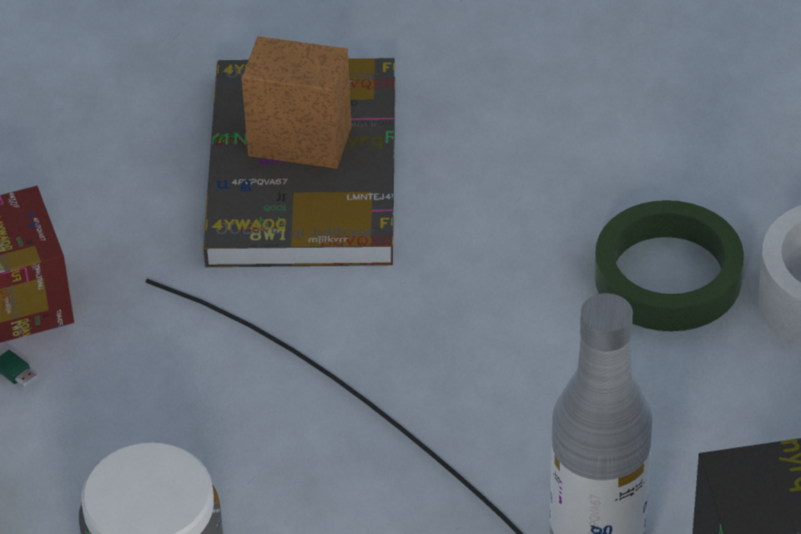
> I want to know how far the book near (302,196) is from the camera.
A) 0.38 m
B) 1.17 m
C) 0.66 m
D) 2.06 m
D
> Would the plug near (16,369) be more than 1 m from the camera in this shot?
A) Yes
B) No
A
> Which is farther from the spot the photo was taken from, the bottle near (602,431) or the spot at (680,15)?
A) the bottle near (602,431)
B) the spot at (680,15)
B
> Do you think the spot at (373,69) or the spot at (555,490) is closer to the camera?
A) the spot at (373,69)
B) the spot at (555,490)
B
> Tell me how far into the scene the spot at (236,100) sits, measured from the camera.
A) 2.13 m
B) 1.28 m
A
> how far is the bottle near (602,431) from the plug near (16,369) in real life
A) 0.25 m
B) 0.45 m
B
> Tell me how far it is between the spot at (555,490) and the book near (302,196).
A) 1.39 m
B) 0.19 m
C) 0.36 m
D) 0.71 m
C
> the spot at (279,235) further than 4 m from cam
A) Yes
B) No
B
